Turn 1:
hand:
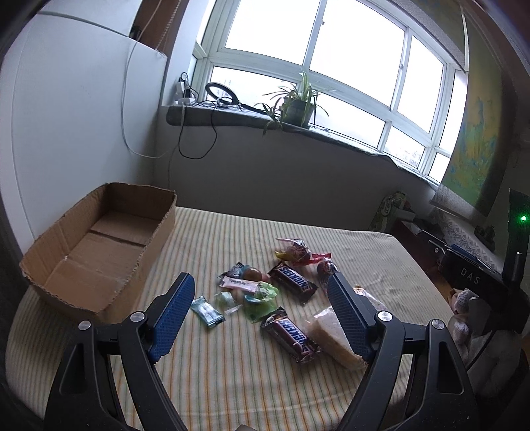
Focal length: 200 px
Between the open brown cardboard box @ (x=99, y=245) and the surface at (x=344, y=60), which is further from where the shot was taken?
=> The surface at (x=344, y=60).
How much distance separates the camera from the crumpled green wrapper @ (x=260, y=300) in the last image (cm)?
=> Roughly 24.7 cm.
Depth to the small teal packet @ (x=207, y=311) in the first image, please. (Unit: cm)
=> Roughly 22.4 cm.
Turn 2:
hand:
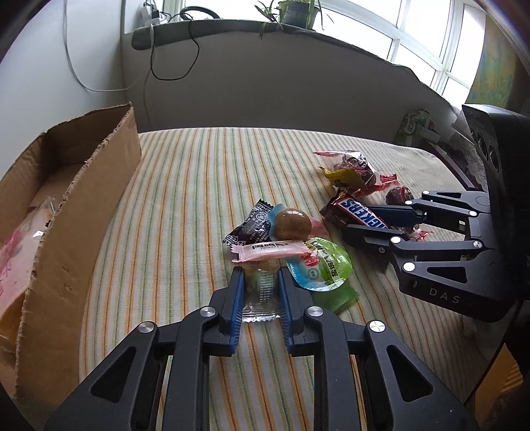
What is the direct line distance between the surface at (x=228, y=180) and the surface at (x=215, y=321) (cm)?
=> Roughly 13.4 cm.
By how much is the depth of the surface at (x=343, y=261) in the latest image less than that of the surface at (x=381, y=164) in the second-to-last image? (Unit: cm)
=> 70.2 cm.
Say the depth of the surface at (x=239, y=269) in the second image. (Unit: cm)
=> Roughly 11.5 cm.
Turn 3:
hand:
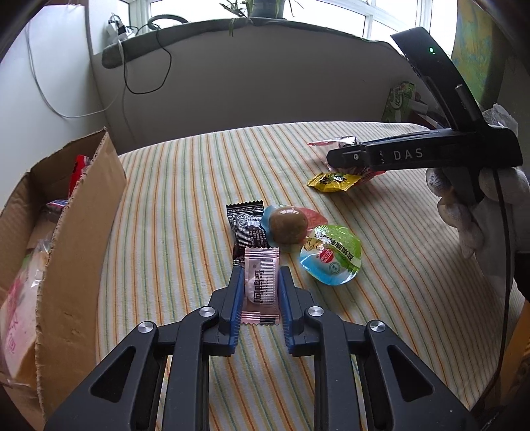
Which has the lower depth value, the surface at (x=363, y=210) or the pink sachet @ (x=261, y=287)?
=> The pink sachet @ (x=261, y=287).
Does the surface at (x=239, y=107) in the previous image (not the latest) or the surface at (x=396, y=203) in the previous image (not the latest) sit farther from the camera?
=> The surface at (x=239, y=107) in the previous image (not the latest).
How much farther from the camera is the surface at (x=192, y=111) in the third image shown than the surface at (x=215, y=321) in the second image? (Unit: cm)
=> 45.8 cm.
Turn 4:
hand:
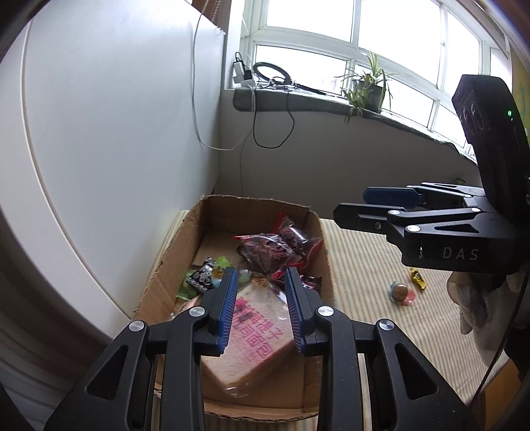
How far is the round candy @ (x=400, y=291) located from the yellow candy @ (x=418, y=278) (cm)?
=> Roughly 7.0 cm.
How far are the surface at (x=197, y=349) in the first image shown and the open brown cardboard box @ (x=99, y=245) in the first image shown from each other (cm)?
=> Roughly 23.1 cm.
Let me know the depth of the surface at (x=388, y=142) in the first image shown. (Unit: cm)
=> Roughly 153.0 cm.
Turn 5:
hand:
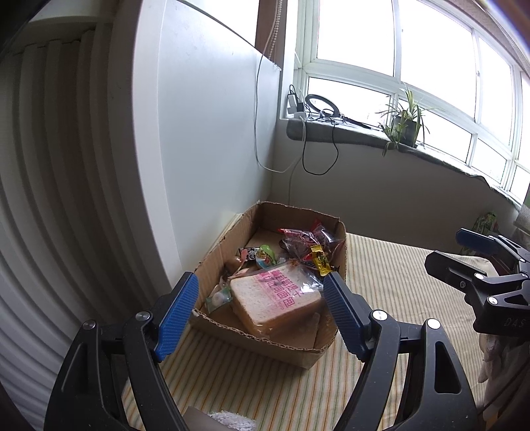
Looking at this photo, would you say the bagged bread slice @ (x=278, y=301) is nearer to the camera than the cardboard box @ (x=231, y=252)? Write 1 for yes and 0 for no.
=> 1
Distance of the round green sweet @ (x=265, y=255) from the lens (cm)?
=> Roughly 31.6 cm.
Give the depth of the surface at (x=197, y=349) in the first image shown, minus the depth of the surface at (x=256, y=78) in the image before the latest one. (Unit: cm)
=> -92.8 cm.
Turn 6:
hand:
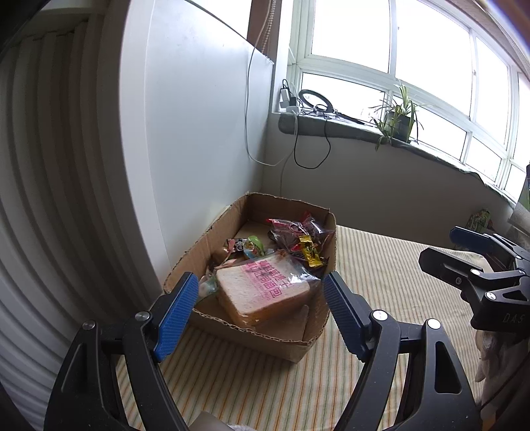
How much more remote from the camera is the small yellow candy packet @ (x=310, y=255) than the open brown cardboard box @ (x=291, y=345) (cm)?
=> Roughly 11.4 cm.
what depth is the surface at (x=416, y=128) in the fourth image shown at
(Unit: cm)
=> Roughly 61.2 cm.
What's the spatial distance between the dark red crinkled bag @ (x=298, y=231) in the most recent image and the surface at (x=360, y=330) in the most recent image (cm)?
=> Roughly 23.0 cm.
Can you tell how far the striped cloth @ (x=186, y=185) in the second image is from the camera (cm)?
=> Roughly 17.3 cm.
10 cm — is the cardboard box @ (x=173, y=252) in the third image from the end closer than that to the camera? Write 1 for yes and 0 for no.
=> 0
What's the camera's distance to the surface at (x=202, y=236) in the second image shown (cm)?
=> Roughly 14.3 cm.
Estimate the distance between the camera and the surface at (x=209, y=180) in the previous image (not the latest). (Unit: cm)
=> Roughly 32.3 cm.
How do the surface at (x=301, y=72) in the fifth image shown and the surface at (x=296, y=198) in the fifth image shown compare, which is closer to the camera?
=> The surface at (x=296, y=198) in the fifth image shown.
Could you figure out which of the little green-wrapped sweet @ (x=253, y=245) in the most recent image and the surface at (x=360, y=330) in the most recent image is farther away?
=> The little green-wrapped sweet @ (x=253, y=245) in the most recent image.
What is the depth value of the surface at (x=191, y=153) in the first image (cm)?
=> Roughly 71.5 cm.
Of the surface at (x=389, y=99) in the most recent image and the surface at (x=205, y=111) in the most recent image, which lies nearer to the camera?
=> The surface at (x=205, y=111) in the most recent image.
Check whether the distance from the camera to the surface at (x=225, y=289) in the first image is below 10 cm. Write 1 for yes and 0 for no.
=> 0
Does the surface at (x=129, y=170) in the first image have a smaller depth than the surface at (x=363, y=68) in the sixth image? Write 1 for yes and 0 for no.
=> 1
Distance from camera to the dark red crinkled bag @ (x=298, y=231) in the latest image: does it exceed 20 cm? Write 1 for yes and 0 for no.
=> 1
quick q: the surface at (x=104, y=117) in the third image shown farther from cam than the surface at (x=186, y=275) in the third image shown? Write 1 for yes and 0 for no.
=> 1
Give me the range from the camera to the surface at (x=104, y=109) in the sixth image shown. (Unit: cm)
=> Roughly 12.3 cm.
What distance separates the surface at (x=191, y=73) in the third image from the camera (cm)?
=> Roughly 44.5 cm.
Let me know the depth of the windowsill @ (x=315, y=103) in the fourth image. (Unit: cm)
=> Roughly 57.1 cm.
